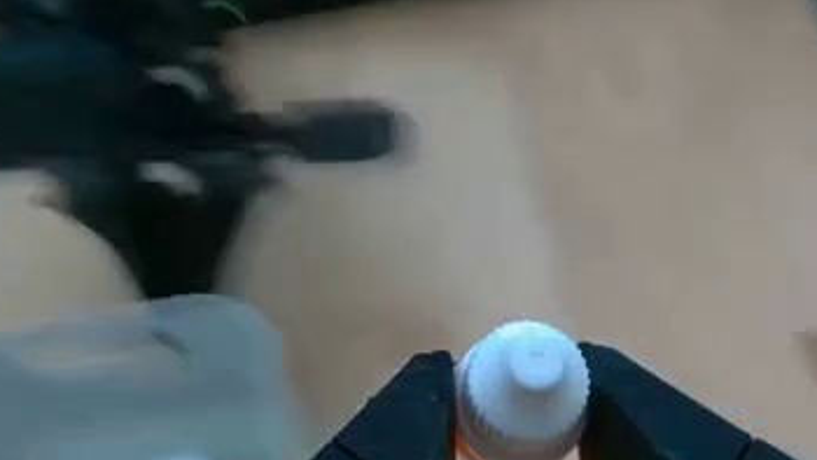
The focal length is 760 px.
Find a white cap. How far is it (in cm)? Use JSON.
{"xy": [519, 386], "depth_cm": 8.8}
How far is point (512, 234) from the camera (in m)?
0.346
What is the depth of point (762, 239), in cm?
33.5
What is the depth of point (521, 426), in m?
0.089
